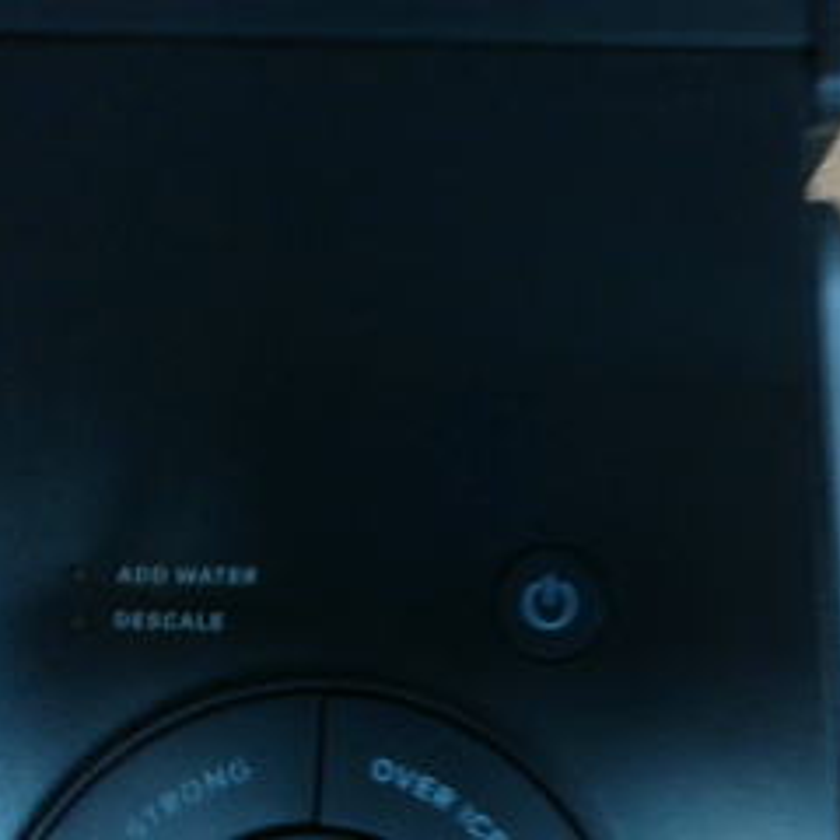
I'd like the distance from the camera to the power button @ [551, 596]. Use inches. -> 4.5
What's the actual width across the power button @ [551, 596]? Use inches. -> 0.4
